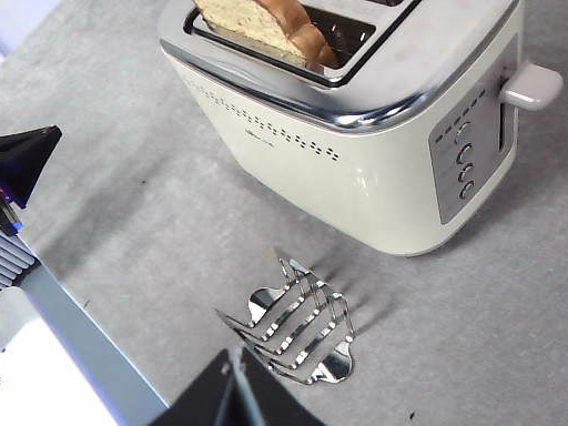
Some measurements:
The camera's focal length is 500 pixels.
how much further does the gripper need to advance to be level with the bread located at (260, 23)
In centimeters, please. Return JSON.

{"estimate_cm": 24.9}

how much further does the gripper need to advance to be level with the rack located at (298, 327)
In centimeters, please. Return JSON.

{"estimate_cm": 27.5}

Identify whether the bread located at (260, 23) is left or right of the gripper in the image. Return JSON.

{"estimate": "right"}

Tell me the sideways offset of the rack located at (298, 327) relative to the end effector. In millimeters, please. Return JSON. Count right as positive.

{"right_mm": 54}

